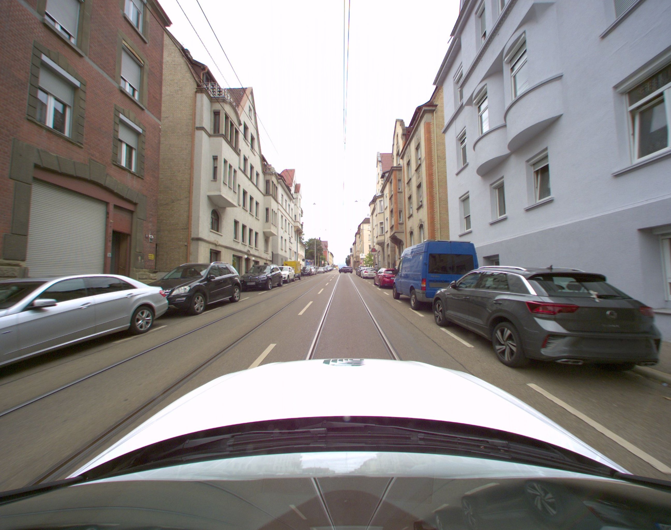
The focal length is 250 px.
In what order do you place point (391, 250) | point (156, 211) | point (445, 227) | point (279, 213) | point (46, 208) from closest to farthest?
point (46, 208) < point (156, 211) < point (445, 227) < point (391, 250) < point (279, 213)

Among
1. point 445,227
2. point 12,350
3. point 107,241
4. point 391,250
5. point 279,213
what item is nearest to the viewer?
point 12,350

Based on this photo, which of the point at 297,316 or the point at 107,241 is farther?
the point at 107,241

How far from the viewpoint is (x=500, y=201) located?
10.2 m

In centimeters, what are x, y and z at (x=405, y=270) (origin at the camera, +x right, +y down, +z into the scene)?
(260, 27, 997)

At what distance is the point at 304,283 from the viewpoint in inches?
879

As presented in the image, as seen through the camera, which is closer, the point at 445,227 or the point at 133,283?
the point at 133,283

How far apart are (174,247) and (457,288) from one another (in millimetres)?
16409

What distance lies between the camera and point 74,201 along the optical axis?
8614 mm

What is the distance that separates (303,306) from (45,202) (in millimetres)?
8639

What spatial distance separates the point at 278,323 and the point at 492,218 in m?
9.22

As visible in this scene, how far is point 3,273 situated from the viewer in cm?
652

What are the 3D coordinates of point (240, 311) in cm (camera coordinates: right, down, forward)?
(-353, 166, 885)

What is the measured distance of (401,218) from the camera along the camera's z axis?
2502 cm

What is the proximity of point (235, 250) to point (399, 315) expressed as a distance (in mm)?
17089

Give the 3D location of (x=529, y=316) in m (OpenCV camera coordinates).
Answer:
(2.68, 0.74, 3.55)

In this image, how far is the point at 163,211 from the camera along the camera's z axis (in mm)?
15717

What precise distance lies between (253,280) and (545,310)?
588 inches

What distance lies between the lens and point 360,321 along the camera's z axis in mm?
6849

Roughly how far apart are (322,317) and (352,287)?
1039 centimetres

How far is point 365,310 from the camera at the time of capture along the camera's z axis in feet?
28.3

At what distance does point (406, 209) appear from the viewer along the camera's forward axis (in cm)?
2372

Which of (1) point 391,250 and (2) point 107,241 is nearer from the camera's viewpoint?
(2) point 107,241
